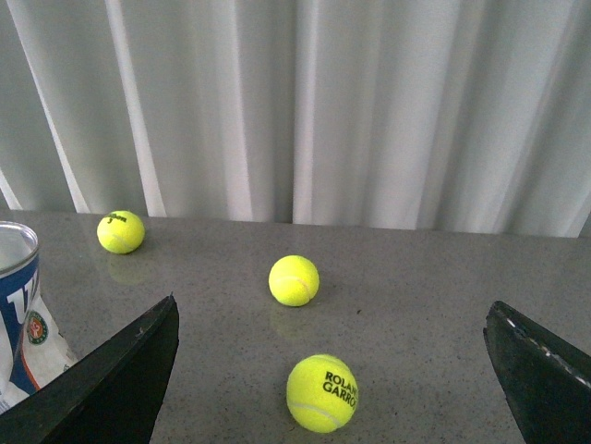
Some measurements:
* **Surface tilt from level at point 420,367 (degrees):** 0°
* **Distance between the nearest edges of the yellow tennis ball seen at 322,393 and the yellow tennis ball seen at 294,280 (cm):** 12.5 cm
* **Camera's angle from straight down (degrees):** 61°
